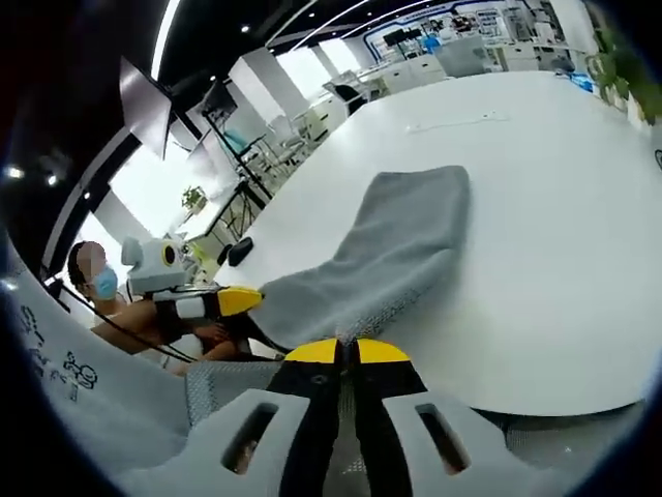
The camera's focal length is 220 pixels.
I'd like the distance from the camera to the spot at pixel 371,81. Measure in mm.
The camera is 2520 mm from the spot at pixel 371,81.
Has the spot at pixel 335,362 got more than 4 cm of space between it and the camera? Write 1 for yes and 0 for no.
1
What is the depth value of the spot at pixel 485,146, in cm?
The depth is 33.5 cm.
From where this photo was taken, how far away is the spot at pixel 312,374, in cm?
It's 7.3 cm away.
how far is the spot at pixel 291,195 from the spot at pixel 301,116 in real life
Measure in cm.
It comes to 392.7 cm.
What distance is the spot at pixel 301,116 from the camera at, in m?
Roughly 3.770 m.
